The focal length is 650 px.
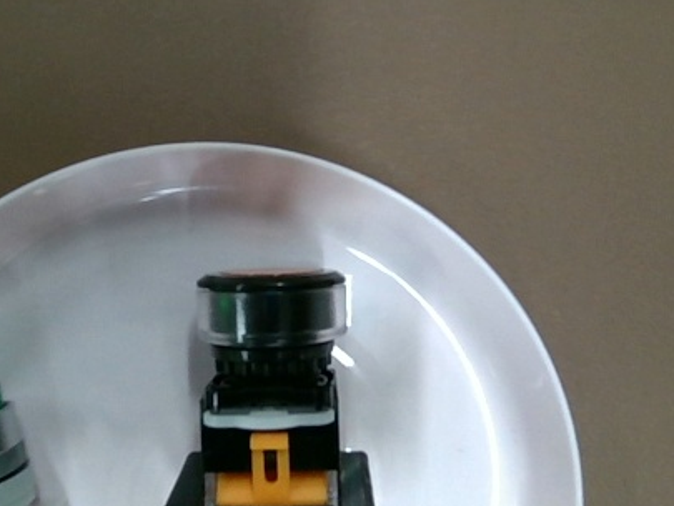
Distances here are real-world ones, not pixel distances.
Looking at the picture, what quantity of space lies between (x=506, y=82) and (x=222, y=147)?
82 mm

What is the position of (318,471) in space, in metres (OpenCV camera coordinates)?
(-0.004, 0.044, 0.131)

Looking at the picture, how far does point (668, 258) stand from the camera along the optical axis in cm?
18.7

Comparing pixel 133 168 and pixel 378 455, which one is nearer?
pixel 133 168

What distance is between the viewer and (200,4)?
16.7cm

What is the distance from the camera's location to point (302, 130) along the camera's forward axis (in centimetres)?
17.1

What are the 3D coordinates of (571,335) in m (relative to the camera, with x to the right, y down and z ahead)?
(0.066, 0.023, 0.183)

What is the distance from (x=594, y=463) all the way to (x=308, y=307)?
0.356 ft

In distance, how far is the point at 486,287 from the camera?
0.162 m

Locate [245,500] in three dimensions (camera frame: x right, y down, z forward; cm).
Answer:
(-1.8, 5.0, 12.9)

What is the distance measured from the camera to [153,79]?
0.542 ft

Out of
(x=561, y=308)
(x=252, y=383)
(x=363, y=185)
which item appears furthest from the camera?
(x=561, y=308)

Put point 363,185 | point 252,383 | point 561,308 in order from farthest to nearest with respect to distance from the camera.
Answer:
point 561,308
point 363,185
point 252,383

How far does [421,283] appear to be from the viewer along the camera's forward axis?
0.166 meters

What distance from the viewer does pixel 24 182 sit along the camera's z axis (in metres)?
0.160

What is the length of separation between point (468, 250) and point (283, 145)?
0.055m

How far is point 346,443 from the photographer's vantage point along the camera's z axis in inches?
6.62

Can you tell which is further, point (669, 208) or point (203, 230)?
point (669, 208)

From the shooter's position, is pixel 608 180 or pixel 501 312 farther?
pixel 608 180

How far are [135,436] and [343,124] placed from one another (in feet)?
0.319

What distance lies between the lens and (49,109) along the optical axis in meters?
0.162

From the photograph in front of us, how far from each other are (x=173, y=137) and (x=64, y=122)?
2.8 centimetres

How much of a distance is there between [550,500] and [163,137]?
0.138 metres
